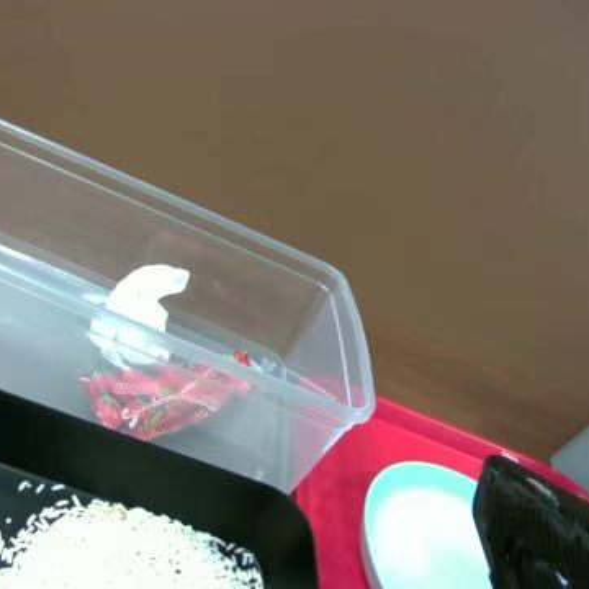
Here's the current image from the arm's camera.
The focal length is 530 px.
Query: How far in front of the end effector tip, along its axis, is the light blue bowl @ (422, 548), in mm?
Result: 167
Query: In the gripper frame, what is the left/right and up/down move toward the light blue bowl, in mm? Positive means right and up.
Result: [131, -228]
